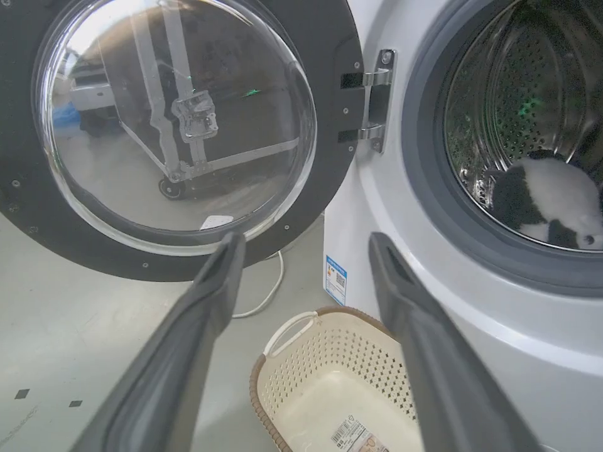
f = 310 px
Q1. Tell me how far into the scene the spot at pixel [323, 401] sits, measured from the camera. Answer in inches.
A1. ~21.9 inches.

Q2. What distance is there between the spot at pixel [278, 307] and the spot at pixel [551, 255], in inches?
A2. ~21.5 inches.

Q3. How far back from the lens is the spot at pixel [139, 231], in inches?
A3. ~15.2 inches.

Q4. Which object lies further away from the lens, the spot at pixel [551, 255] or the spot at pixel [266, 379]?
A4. The spot at pixel [266, 379].

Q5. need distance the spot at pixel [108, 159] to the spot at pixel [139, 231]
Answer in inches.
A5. ~3.8 inches.

